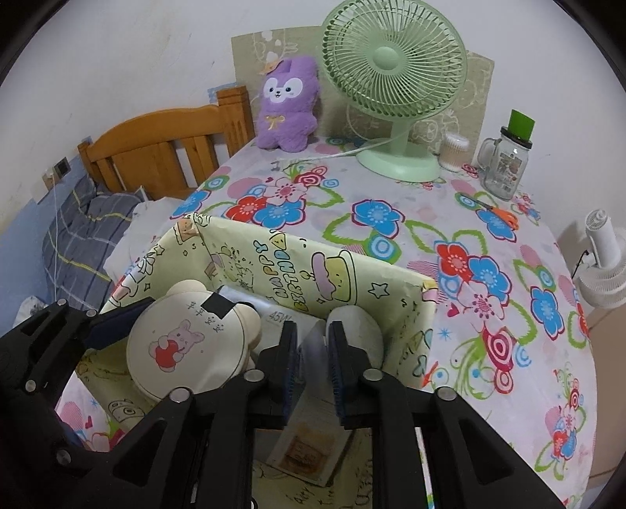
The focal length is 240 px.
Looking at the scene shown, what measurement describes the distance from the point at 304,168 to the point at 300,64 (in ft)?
0.81

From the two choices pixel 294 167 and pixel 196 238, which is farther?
pixel 294 167

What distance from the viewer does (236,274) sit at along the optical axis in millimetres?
204

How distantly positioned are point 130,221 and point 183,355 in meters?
0.79

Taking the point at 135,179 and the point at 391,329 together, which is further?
the point at 135,179

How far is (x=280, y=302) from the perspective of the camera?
0.658 ft

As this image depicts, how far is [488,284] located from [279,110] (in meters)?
0.47

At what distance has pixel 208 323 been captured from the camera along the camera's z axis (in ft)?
0.40

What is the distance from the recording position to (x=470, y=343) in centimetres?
19.4

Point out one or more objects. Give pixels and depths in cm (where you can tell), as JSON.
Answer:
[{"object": "cotton-swab tub", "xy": [454, 153], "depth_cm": 39.1}, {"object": "green desk fan", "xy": [395, 78], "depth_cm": 22.9}, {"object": "clear flat packet", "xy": [308, 396]}, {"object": "glass mug jar", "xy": [504, 162]}]

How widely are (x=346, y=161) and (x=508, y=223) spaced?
1.066ft

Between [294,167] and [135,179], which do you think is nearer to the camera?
[294,167]

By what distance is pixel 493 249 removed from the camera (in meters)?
0.27

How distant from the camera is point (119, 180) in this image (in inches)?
29.19

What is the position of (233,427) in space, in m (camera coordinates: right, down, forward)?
(-0.021, 0.044, 0.054)

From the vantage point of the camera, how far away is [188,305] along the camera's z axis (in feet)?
0.42

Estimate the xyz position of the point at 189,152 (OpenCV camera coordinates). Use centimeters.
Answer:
(-36.4, -35.0, 59.9)

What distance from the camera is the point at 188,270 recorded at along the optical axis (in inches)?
7.40
